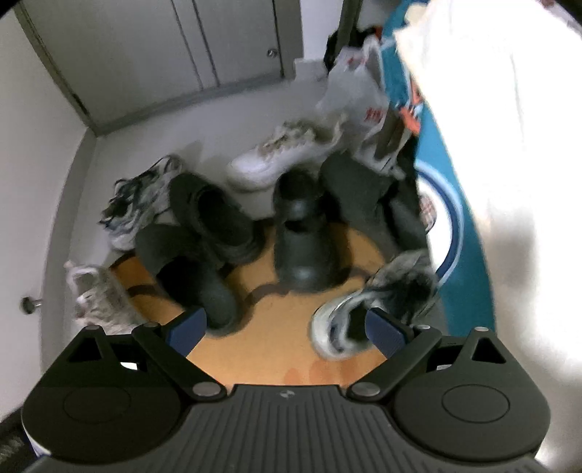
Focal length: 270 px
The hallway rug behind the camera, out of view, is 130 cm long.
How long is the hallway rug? 130 cm
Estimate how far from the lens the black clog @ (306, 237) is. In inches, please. Approximately 17.1 inches
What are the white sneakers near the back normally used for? They are worn on the feet for walking or sport.
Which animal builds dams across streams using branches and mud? The beaver
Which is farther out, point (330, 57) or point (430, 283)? Point (330, 57)
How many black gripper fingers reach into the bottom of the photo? Two
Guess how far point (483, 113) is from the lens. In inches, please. Approximately 6.8 inches
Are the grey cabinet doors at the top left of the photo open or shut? The grey cabinet doors are shut.
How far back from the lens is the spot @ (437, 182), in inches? Approximately 9.7 inches
